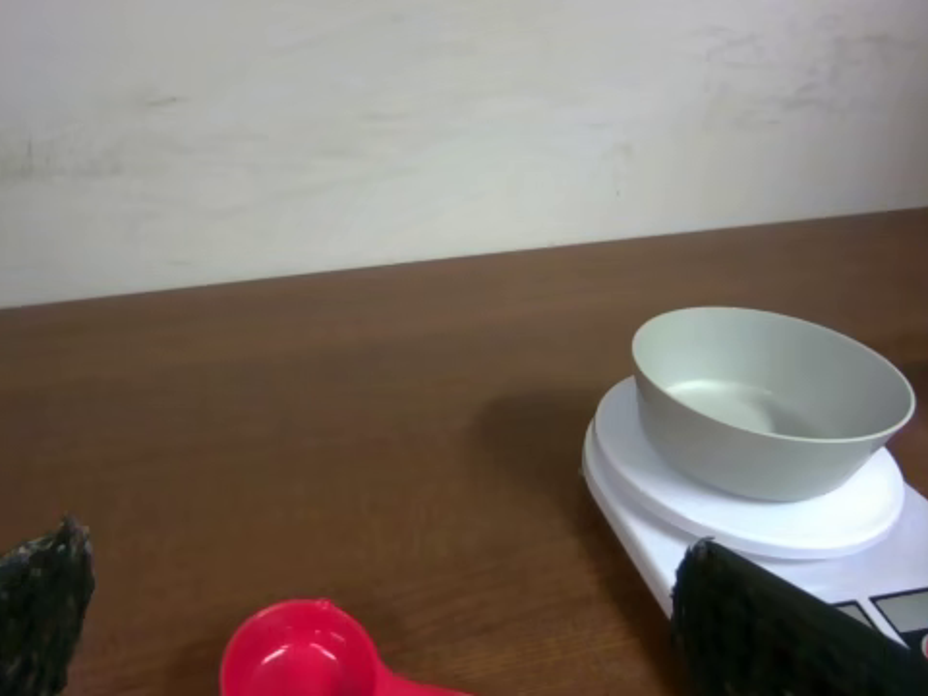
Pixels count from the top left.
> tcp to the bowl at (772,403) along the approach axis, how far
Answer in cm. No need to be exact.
Roughly 22 cm
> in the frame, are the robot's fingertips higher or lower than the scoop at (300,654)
Higher
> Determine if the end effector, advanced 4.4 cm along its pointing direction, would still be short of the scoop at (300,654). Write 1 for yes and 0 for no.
1
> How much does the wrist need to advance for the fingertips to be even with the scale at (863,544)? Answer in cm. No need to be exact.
Roughly 14 cm
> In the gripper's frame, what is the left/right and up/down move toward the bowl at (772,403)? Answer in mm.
208 mm to the right / 105 mm down
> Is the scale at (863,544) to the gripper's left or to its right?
Right
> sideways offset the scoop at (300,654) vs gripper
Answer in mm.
37 mm to the left
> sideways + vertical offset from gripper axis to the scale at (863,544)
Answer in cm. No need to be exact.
21 cm to the right / 12 cm down
